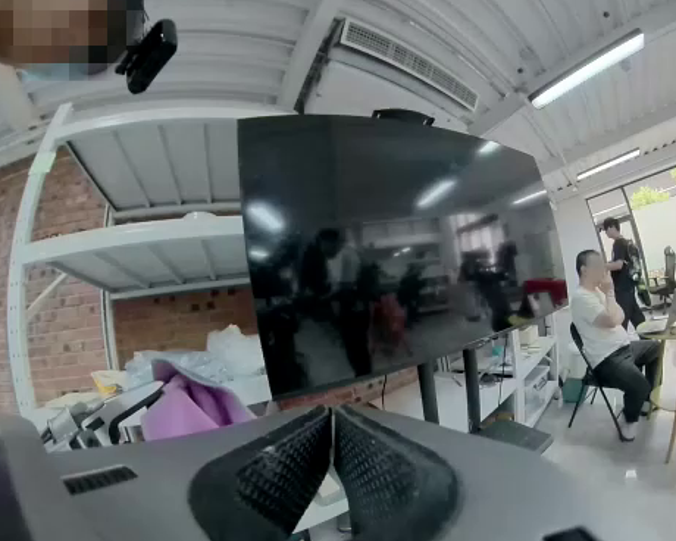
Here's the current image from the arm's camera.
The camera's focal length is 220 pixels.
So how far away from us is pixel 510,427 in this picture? Close to 59.1 centimetres.
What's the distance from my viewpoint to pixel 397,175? The depth is 59.5 centimetres.
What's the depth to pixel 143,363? Looks like 35.5 centimetres.
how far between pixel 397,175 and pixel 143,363 About 78.0 centimetres, straight-line.
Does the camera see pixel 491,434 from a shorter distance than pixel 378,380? yes
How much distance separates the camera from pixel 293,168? Pixel 293,168 sits about 53.3 centimetres away.
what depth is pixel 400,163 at 60.6 centimetres.
